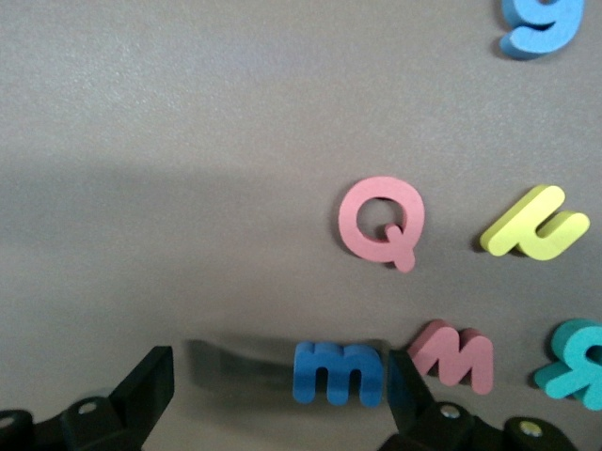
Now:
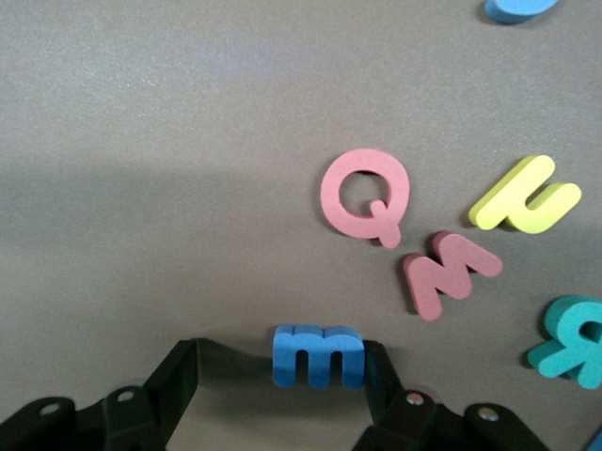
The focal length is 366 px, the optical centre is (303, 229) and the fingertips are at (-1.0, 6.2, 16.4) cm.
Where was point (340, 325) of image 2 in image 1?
[355, 342]
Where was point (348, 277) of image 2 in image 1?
[362, 297]
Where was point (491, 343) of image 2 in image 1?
[499, 363]
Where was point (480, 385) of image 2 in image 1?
[488, 404]
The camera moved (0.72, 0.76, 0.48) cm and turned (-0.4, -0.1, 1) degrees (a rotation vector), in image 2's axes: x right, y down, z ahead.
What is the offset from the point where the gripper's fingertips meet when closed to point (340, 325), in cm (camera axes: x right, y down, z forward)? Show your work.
In image 1: (355, 342)
Lens distortion: small
Corrected for the turn = (355, 342) rotated by (0.4, 0.1, -1) degrees = (357, 338)
Shift in x = 357 - 340 = 17 px
Pixels from centre = 357 - 303 = 54 px
Depth = (focal length × move right - pixels from centre × move ahead) / shift = (366 × 0.72 - 54 × 0.48) / 17 = (263.52 - 25.92) / 17 = 237.6 / 17 = 14.0 cm
Right of the camera = (x - centre x) × depth / focal length = (340 - 303) × 14.0 / 366 = 1.4 cm
Down from the camera = (y - centre y) × depth / focal length = (325 - 229) × 14.0 / 366 = 3.7 cm
Offset = (right, down, depth) - fingertips = (1.4, 3.7, 14.0) - (-1.0, 6.2, 16.4) = (2.4, -2.5, -2.4) cm
Between the fingers? no
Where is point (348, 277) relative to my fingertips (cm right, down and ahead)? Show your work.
In image 1: (362, 297)
Lens distortion: small
Corrected for the turn = (362, 297) rotated by (0.4, 0.1, -1) degrees = (364, 293)
Shift in x = 364 - 348 = 16 px
Pixels from centre = 364 - 303 = 61 px
Depth = (focal length × move right - pixels from centre × move ahead) / shift = (366 × 0.72 - 61 × 0.48) / 16 = (263.52 - 29.28) / 16 = 234.24 / 16 = 14.6 cm
Right of the camera = (x - centre x) × depth / focal length = (348 - 303) × 14.6 / 366 = 1.8 cm
Down from the camera = (y - centre y) × depth / focal length = (277 - 229) × 14.6 / 366 = 1.9 cm
Offset = (right, down, depth) - fingertips = (1.8, 1.9, 14.6) - (-1.0, 6.2, 16.4) = (2.8, -4.3, -1.8) cm
Between the fingers? no
